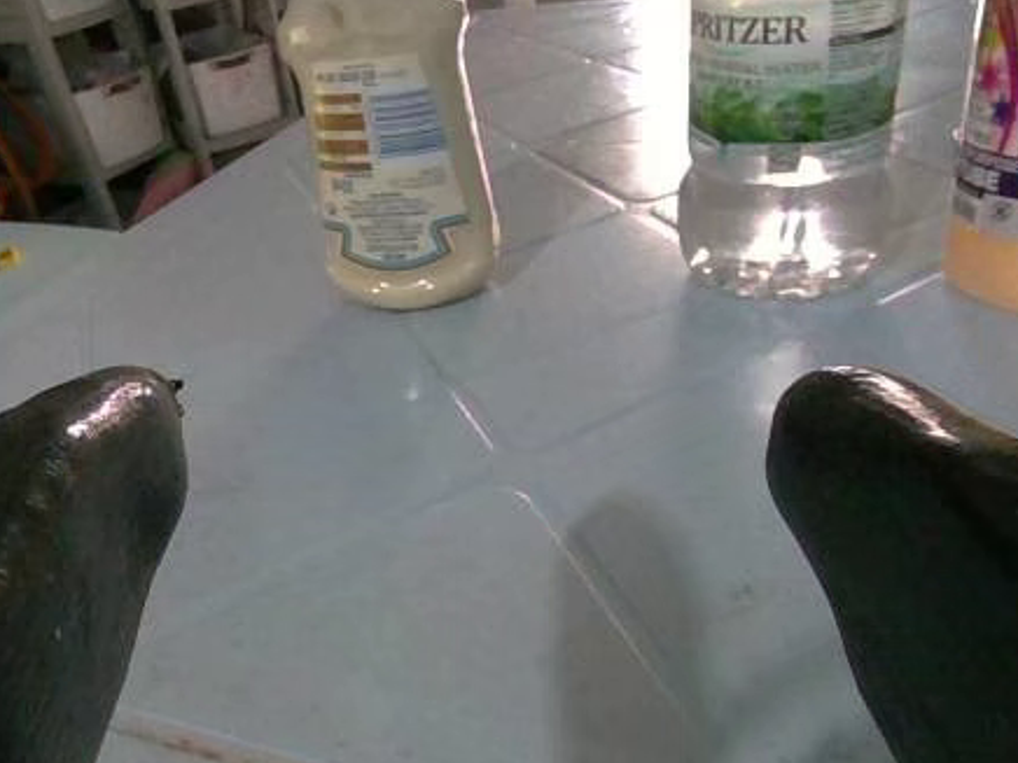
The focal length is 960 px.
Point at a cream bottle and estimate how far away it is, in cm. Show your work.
Position in the image: (384, 85)
Opposite edges: (300, 92), (465, 68)
Apparent size = √((465 − 300)² + (92 − 68)²) = 167 px
Actual size ≈ 5.1 cm
Depth = focal length × actual size / apparent size = 960 × 5.1 / 167 = 29.3 cm
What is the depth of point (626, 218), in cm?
37.8
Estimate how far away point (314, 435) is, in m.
0.273
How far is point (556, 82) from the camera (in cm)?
57.8
